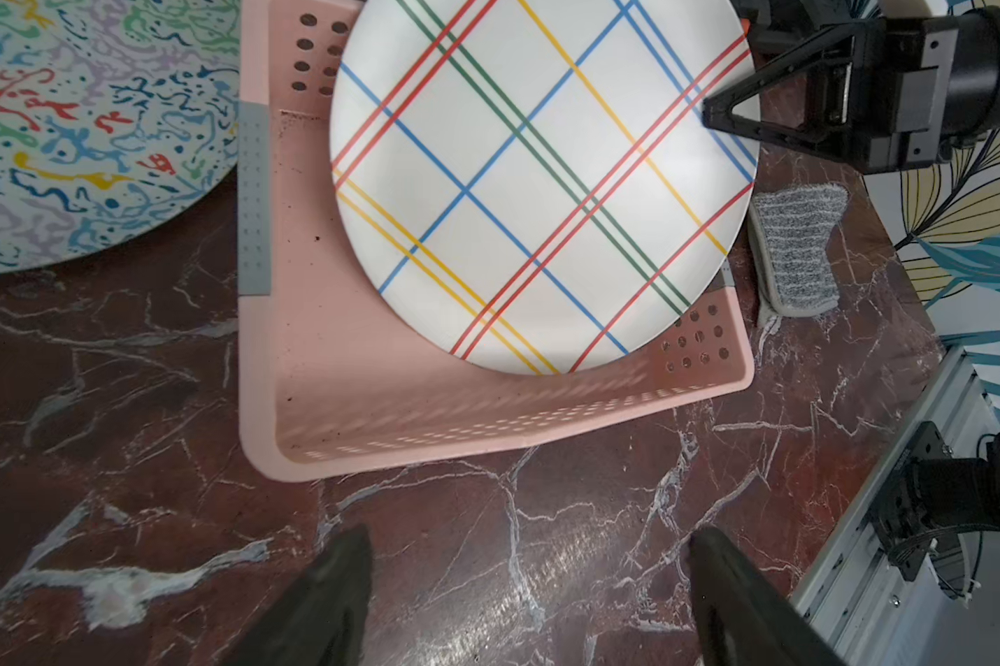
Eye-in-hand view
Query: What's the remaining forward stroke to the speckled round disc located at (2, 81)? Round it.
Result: approximately 7 inches
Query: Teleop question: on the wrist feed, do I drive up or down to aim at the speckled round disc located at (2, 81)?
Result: up
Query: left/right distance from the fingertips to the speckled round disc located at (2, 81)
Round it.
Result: 10 inches to the left
